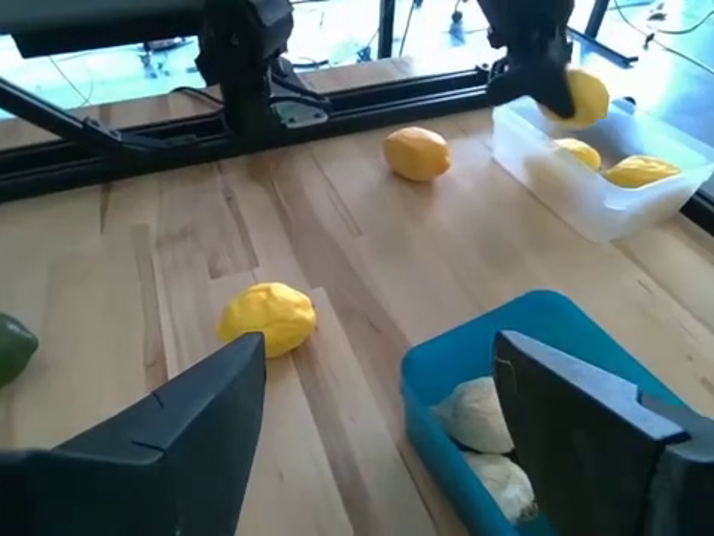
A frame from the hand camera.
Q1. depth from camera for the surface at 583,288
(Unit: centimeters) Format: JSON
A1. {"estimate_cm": 40.7}

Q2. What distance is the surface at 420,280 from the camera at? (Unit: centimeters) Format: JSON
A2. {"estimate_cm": 40.9}

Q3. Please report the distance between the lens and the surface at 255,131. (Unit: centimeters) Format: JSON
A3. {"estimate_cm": 52.6}

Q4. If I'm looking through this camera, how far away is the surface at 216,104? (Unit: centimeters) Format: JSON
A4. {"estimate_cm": 61.3}

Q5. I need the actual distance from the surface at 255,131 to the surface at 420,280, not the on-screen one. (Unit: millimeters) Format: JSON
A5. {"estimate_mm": 258}

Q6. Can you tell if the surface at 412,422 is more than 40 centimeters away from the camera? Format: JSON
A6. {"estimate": false}

